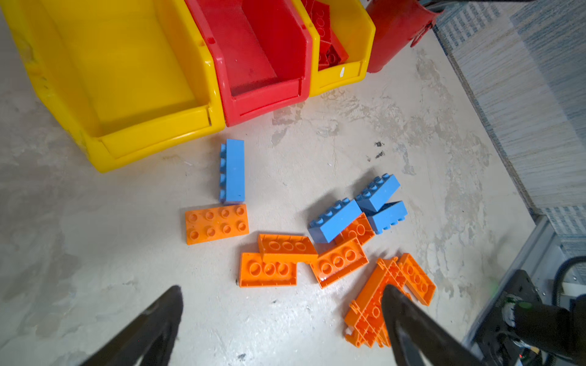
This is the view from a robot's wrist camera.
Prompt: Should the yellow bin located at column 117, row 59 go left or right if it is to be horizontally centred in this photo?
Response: Right.

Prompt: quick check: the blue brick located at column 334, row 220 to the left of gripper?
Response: Nope.

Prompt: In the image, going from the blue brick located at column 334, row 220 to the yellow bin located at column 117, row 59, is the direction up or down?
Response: Up.

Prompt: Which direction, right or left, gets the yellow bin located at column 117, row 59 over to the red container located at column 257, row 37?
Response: Right.

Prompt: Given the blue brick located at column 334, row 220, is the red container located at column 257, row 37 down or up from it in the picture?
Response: Up.

